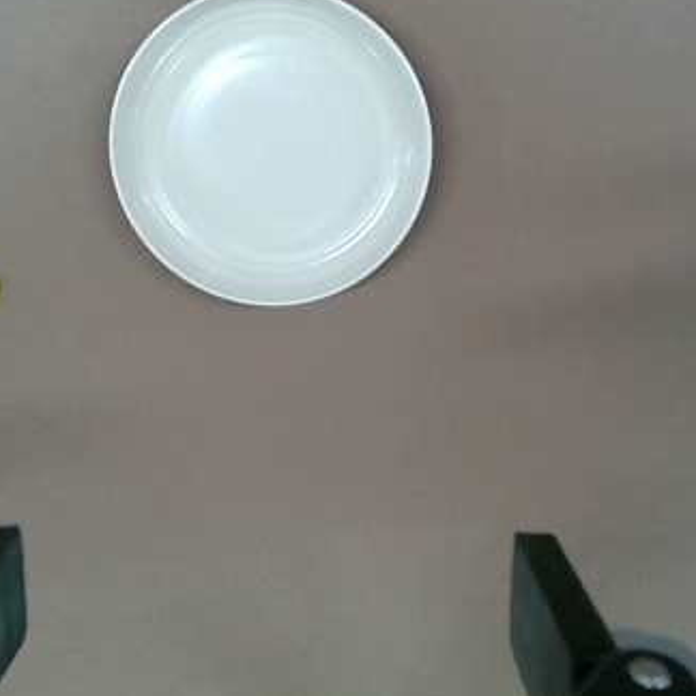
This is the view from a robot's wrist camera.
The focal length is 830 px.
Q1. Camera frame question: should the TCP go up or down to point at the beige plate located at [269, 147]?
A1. up

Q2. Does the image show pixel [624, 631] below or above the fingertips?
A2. below

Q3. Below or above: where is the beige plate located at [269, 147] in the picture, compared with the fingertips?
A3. above

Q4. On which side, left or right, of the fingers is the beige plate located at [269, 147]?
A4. left

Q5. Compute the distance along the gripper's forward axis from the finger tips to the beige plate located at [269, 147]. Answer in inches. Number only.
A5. 14.8

